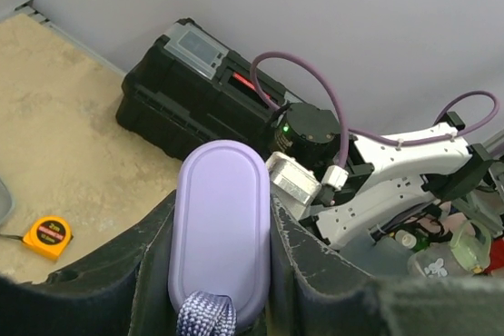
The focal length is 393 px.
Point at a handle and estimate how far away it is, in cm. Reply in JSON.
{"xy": [219, 221], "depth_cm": 10.9}
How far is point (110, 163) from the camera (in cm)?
73.5
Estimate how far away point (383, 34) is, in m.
0.786
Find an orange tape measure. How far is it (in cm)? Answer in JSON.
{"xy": [47, 236], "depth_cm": 56.8}
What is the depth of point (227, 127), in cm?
75.3
